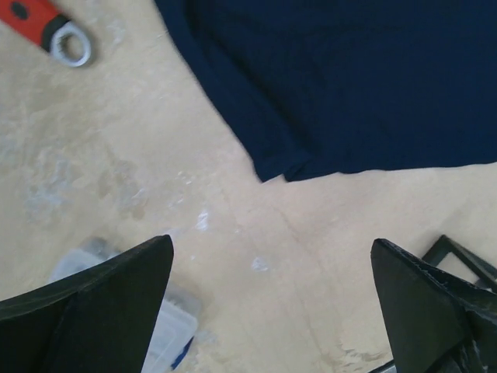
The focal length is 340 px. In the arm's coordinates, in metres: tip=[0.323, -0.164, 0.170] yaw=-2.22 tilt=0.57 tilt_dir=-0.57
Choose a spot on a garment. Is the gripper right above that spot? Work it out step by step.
Garment: pixel (376, 85)
Where the gripper would land: (287, 170)
Error right in the picture ≈ 0.073 m
Error up in the picture ≈ 0.073 m
Picture right, in the arm's axes = (cos(yaw), sin(yaw)) = (cos(-2.22), sin(-2.22)) = (-0.605, -0.797)
Picture up, in the arm's axes = (-sin(yaw), cos(yaw)) = (0.797, -0.605)
Move = error right × picture right + error up × picture up = 0.073 × (-0.605, -0.797) + 0.073 × (0.797, -0.605) = (0.014, -0.102) m
Target = tip + move = (0.323, -0.164) + (0.014, -0.102) = (0.337, -0.266) m
Distance to move = √(0.014² + (-0.102)²) = 0.103 m
Lined up (within 0.02 m)? 0.103 ≥ 0.02, so no
